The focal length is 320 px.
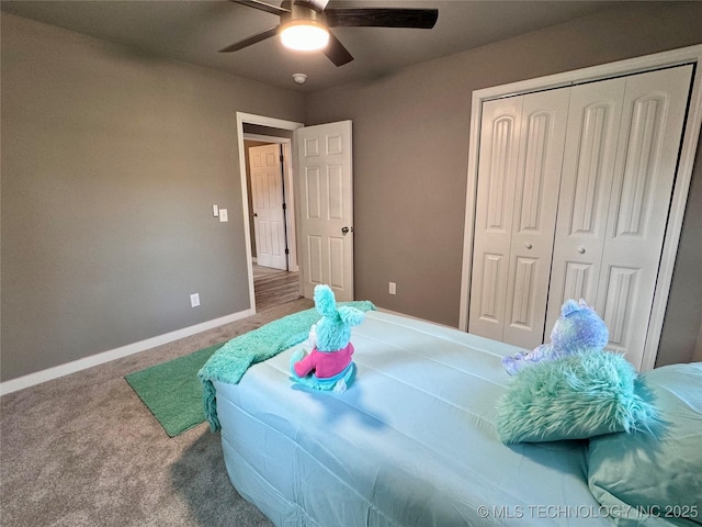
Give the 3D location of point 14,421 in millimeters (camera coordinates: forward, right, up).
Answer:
(1933, -2032, -951)

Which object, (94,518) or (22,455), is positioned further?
(22,455)

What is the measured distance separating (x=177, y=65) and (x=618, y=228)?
3.69 meters

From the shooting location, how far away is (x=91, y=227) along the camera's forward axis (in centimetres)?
247

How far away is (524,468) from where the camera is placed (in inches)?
32.3

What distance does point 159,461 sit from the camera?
1.63 m

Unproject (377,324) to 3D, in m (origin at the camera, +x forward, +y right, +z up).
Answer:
(1.76, 0.15, -0.34)

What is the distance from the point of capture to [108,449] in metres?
1.71

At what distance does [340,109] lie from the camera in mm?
3500

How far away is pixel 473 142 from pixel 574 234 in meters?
1.06

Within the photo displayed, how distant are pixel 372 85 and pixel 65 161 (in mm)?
2652

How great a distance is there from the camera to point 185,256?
3.03m

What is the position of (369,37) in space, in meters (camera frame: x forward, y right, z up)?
(2.34, 0.13, 1.65)

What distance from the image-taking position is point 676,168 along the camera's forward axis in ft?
6.47

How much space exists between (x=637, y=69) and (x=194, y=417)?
3.49 metres

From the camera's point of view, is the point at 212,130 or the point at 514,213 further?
the point at 212,130

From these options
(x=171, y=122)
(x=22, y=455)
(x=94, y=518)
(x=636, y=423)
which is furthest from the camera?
(x=171, y=122)

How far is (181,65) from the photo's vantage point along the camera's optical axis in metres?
2.80

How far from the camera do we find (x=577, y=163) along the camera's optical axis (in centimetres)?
226

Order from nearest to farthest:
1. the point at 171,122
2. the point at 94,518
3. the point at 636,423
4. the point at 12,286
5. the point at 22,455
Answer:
the point at 636,423
the point at 94,518
the point at 22,455
the point at 12,286
the point at 171,122

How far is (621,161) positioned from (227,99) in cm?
330

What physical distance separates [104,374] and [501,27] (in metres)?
3.86
